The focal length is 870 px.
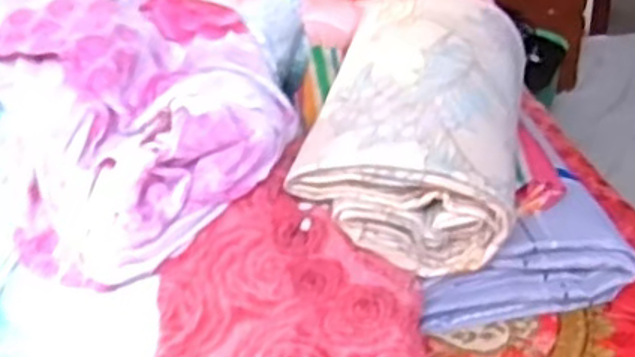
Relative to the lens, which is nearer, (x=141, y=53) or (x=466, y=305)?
(x=466, y=305)

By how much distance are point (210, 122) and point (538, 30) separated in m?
1.731

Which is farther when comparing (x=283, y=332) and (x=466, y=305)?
(x=466, y=305)

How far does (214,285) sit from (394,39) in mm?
365

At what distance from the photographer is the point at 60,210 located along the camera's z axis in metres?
0.997

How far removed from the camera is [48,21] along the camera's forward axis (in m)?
1.128

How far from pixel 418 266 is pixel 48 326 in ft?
1.268

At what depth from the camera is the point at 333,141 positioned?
2.994ft

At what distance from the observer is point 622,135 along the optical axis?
2.509m

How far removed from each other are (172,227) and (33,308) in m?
0.193

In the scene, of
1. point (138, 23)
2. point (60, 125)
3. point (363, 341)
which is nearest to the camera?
point (363, 341)

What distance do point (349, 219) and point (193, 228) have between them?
0.510 feet

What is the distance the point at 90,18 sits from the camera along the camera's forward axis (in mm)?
1135

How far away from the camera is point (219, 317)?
2.760ft

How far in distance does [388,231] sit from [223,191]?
6.81 inches

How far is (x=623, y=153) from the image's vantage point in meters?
2.401

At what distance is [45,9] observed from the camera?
115.0 centimetres

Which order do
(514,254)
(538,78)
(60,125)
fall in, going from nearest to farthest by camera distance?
(514,254)
(60,125)
(538,78)

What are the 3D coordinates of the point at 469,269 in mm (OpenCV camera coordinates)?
(154, 92, 876)

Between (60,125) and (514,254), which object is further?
(60,125)

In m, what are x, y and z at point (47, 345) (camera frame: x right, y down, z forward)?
(-0.273, 0.169, 0.914)

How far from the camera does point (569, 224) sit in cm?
92.8

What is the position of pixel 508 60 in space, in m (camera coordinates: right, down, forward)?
(0.220, -0.136, 0.989)
